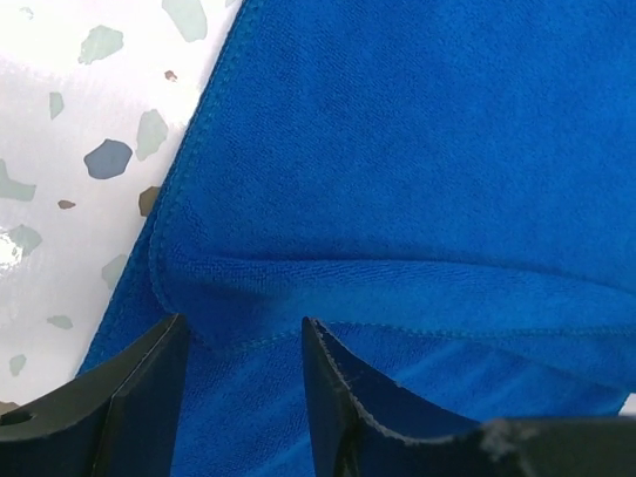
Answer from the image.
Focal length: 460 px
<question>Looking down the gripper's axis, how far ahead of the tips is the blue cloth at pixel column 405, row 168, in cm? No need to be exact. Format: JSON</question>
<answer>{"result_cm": 6}</answer>
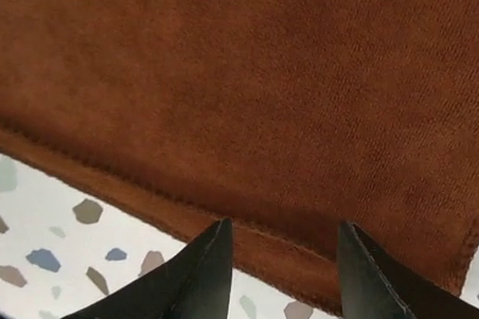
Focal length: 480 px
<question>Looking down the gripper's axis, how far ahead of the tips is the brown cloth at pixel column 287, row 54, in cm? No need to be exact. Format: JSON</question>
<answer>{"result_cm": 6}</answer>
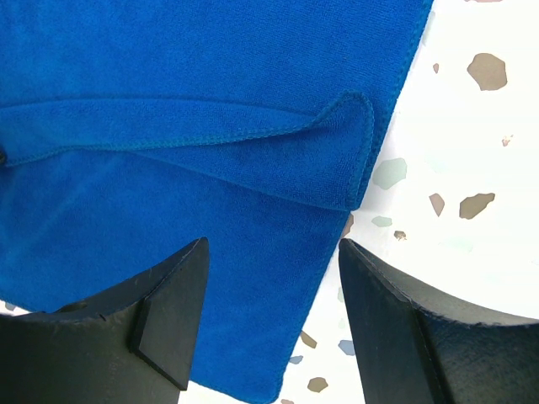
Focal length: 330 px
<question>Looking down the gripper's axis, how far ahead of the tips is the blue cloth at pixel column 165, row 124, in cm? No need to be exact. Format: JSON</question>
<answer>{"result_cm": 9}</answer>
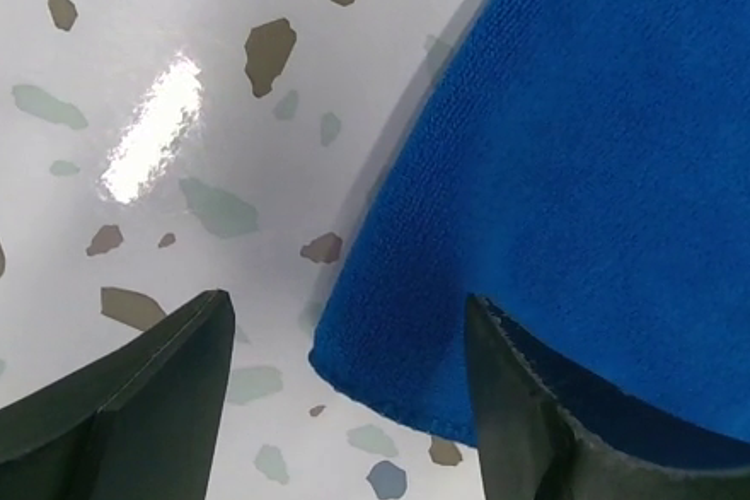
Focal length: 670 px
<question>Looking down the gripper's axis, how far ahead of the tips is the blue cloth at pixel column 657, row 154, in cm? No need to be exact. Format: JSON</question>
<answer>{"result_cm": 4}</answer>
